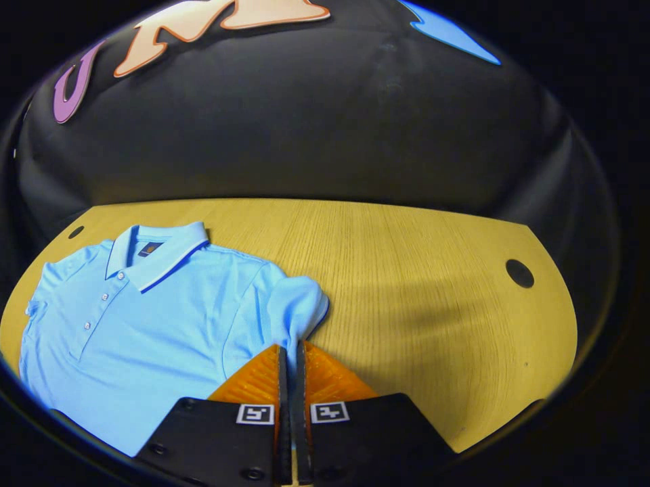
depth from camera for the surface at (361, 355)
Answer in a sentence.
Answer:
It's about 14.5 cm away.
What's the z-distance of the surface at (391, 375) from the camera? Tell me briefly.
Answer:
About 13.0 cm from the camera.
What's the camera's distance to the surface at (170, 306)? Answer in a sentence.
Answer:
The depth is 16.6 cm.
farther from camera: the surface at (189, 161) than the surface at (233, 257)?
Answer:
Yep
